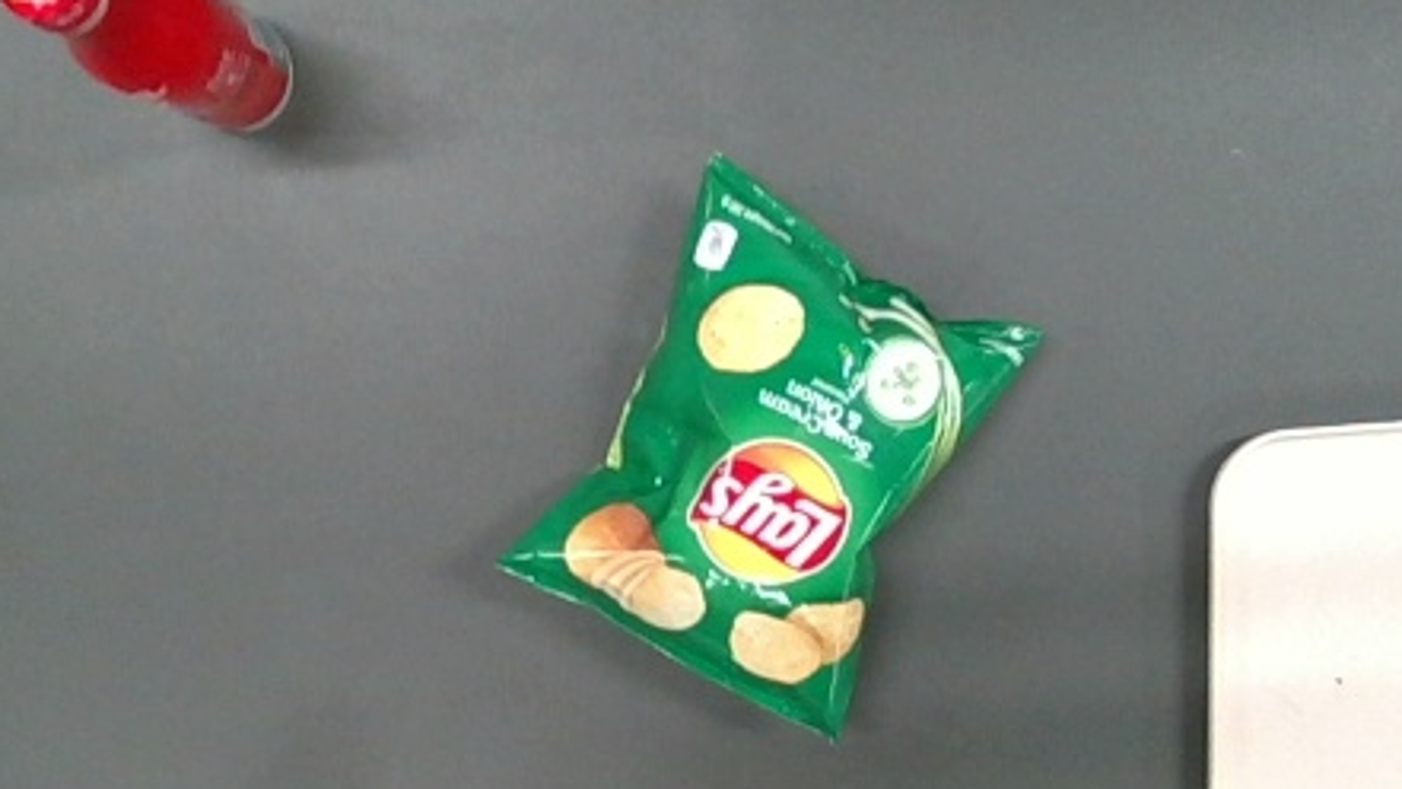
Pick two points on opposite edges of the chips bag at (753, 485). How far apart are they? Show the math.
Real size ≈ 18.3 cm
Endpoints: (666, 651), (864, 277)
Apparent size = √((864 − 666)² + (651 − 277)²) = 423 px
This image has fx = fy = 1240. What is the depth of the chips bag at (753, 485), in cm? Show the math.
Distance = focal length × real size / apparent size = 1240 × 18.3 / 423 = 53.6 cm
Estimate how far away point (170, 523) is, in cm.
59.5
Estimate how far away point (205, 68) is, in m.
0.461
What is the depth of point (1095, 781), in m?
0.618
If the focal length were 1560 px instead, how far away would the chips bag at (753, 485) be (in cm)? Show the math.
Distance = focal length × real size / apparent size = 1560 × 18.3 / 423 = 67.5 cm
